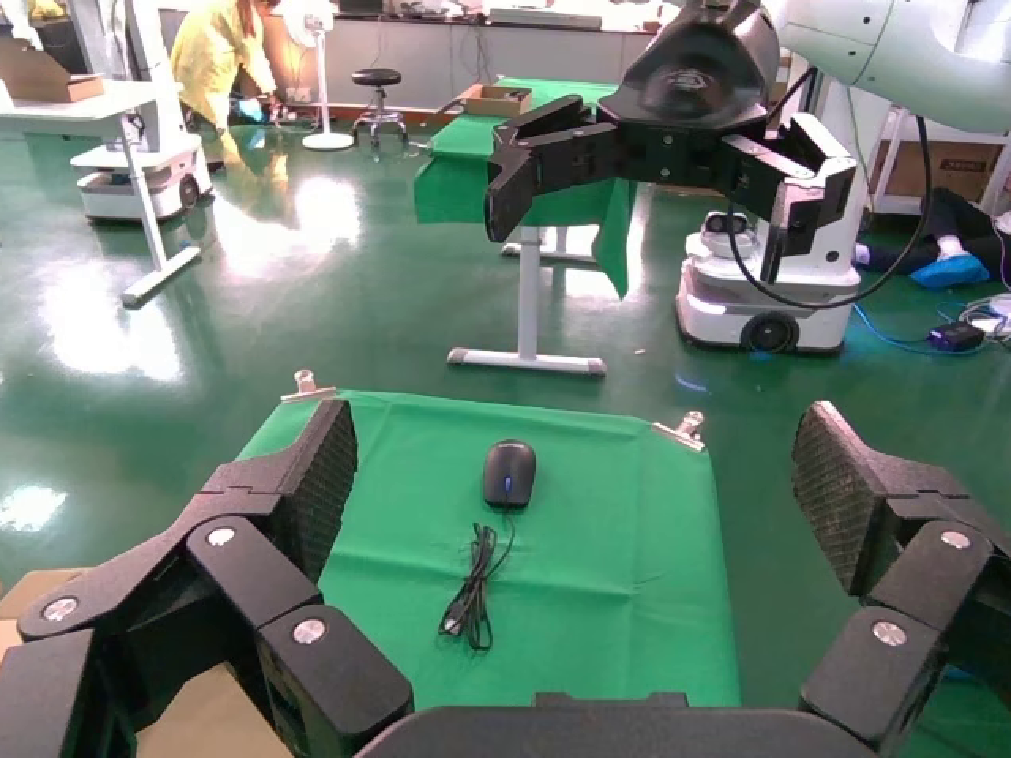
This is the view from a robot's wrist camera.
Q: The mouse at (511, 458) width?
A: Around 0.06 m.
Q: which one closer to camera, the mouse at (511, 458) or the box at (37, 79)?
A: The mouse.
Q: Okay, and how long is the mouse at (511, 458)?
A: Around 0.08 m.
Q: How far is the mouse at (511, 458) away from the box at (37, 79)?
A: Around 2.61 m.
